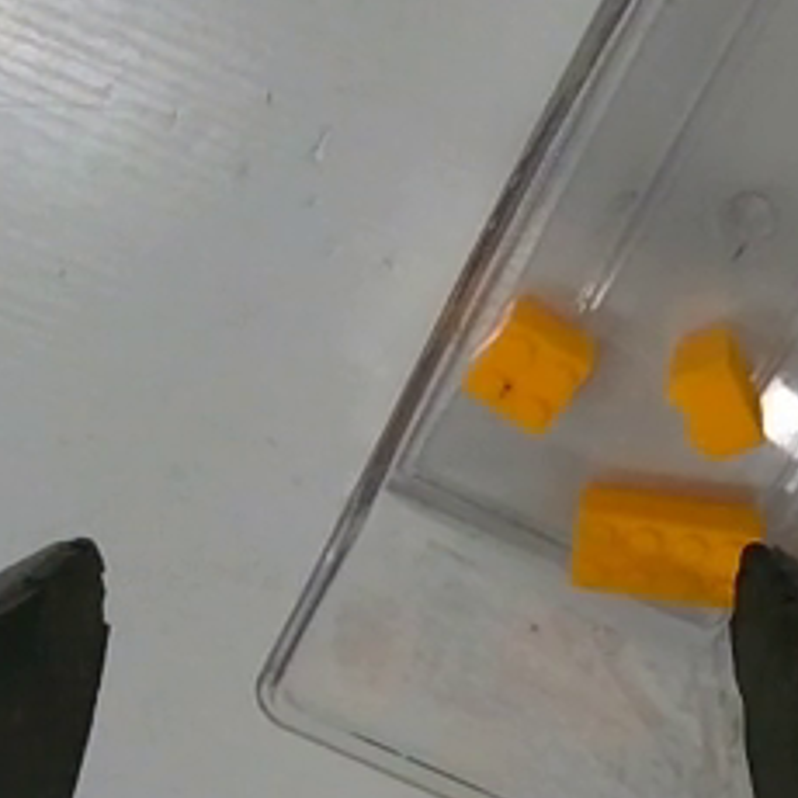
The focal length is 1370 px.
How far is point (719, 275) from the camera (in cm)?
22.5
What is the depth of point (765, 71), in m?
0.209
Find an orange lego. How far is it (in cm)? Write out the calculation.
Position in the image: (647, 542)
Edge pixels: (661, 602), (674, 495)
Span in the image = sqrt((674 - 661)^2 + (602 - 495)^2) = 108 px
Physical span: about 1.9 cm
Distance = focal length * physical span / span in the image = 1370 * 1.9 / 108 = 24.1 cm
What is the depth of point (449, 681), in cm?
26.2
